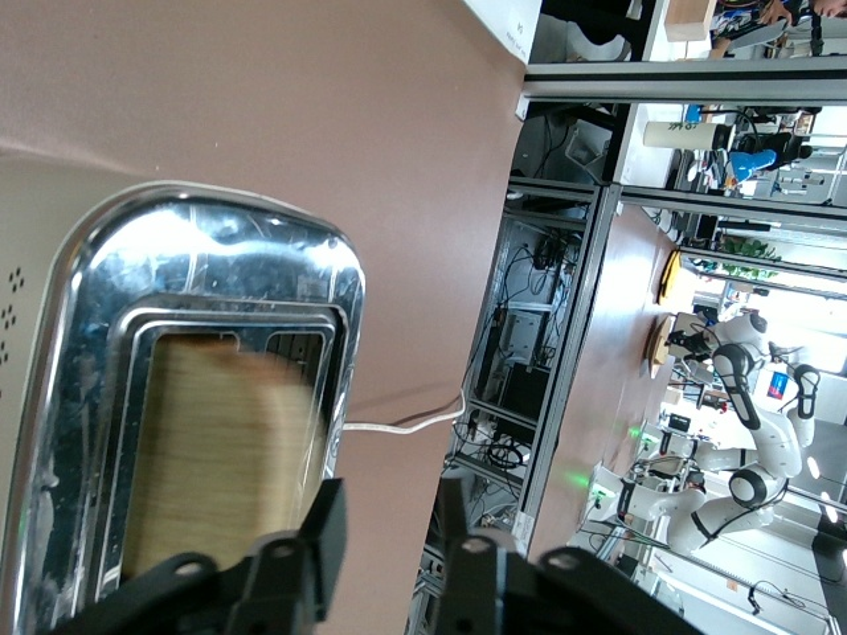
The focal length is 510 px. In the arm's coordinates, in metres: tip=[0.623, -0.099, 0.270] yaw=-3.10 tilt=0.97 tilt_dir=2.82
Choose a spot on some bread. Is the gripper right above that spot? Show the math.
Bread: at (217, 455)
Where the gripper would land: (271, 440)
Offset right in the picture ≈ -0.014 m
Offset up in the picture ≈ -0.005 m
Picture right, in the arm's axes = (cos(yaw), sin(yaw)) = (cos(-3.10), sin(-3.10)) = (-0.999, -0.042)
Picture up, in the arm's axes = (-sin(yaw), cos(yaw)) = (0.042, -0.999)
Move = offset right × picture right + offset up × picture up = -0.014 × (-0.999, -0.042) + (-0.005) × (0.042, -0.999) = (0.014, 0.006) m
Target = tip + move = (0.623, -0.099) + (0.014, 0.006) = (0.637, -0.093) m
Distance to move = √(0.014² + 0.006²) = 0.015 m
Lined up (within 0.02 m)? 0.015 < 0.02, so yes
